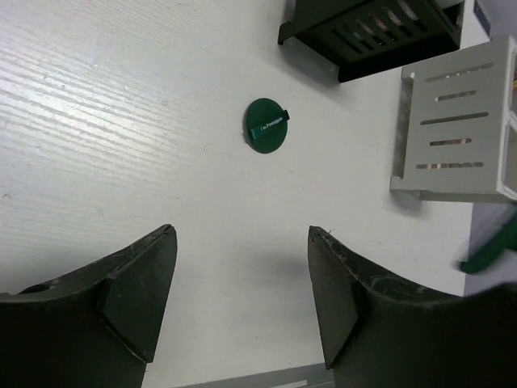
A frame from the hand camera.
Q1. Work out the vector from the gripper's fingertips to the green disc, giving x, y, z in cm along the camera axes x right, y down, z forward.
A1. (1.9, -9.3, 15.5)

